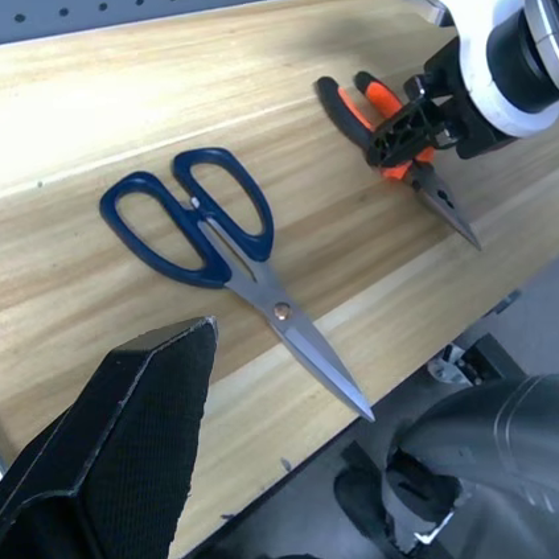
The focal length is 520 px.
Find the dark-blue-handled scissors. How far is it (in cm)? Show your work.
Position in the image: (204, 221)
Opposite edges: (183, 204), (363, 417)
Size in the image = sqrt((363 - 183)**2 + (417 - 204)**2) = 279 px
Real size ~ 15.2 cm
Depth = focal length * real size / size in the image = 520 * 15.2 / 279 = 28.3 cm
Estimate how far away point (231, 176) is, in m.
0.313
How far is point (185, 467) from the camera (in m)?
0.086
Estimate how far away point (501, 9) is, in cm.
25.7
